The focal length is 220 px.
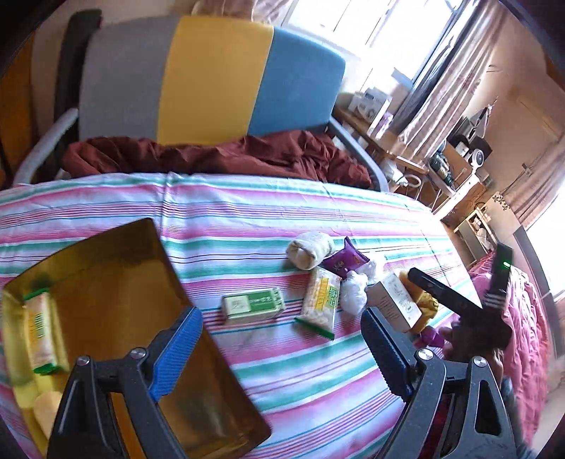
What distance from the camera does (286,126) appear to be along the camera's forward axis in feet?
2.797

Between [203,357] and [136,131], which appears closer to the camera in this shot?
[203,357]

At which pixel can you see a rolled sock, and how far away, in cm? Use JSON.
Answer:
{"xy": [311, 249], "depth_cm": 30.4}

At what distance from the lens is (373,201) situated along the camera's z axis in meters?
0.545

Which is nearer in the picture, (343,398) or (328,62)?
(343,398)

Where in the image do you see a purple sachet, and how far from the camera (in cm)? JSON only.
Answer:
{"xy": [344, 261], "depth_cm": 33.9}

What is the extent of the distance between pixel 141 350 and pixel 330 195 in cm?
47.6

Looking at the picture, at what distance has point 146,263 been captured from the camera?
0.246 m

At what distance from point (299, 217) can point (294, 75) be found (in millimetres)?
698

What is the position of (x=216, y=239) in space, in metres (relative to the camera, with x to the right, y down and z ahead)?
(-0.093, -0.009, 0.310)

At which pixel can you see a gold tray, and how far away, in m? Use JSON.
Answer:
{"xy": [105, 282], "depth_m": 0.210}

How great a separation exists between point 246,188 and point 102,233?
0.269m

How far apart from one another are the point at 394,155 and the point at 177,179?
0.957 meters

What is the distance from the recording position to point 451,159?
152.3cm

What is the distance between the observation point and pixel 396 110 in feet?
4.028

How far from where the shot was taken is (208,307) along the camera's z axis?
0.250 m

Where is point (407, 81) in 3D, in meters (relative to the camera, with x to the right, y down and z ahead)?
(0.919, -1.193, 1.022)

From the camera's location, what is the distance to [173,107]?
0.624 metres

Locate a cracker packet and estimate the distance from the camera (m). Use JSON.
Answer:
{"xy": [321, 300], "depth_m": 0.290}

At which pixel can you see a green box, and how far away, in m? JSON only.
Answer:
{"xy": [252, 304], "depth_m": 0.241}

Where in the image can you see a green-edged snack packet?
(41, 335)

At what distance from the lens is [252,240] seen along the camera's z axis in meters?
0.333
